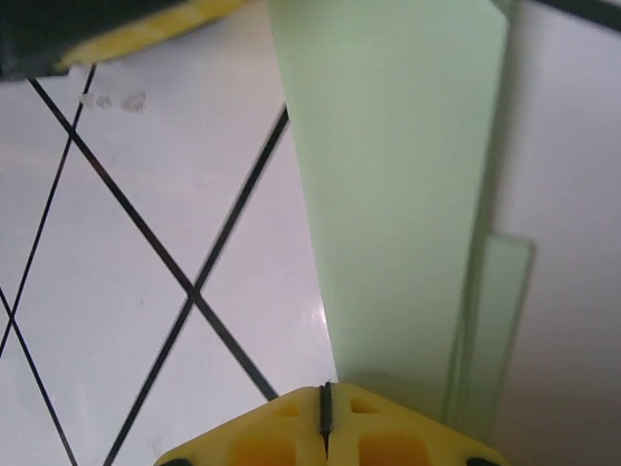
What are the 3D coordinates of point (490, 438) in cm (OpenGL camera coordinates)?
(3.2, -3.6, -7.6)

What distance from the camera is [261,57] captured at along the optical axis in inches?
4.53

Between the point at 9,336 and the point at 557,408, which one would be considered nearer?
the point at 557,408

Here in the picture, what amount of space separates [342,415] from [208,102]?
93mm

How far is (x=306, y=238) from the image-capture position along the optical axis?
4.08 inches

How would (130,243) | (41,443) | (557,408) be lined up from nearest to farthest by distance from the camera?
(557,408)
(130,243)
(41,443)

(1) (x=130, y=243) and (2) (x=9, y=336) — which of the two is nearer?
(1) (x=130, y=243)

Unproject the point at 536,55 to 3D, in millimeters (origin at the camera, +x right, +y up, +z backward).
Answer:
(38, 30, -75)

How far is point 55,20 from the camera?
0.077 meters

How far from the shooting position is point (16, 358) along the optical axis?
0.208 meters

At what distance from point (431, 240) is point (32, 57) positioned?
0.079m

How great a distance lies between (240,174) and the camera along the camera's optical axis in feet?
0.387

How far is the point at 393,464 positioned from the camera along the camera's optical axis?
0.071 m

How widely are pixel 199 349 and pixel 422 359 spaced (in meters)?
0.069

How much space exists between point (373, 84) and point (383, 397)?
0.064 m

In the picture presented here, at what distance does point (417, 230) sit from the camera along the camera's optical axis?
8.6 cm

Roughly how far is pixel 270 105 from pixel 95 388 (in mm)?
123

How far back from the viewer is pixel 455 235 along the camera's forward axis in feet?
0.266

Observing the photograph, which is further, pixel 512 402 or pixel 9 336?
pixel 9 336

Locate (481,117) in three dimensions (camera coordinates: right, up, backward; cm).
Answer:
(3.1, 2.1, -7.9)

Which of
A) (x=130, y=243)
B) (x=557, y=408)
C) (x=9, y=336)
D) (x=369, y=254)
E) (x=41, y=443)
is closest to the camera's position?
(x=557, y=408)

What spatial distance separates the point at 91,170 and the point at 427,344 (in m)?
0.144

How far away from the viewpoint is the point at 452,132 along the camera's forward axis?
82 mm
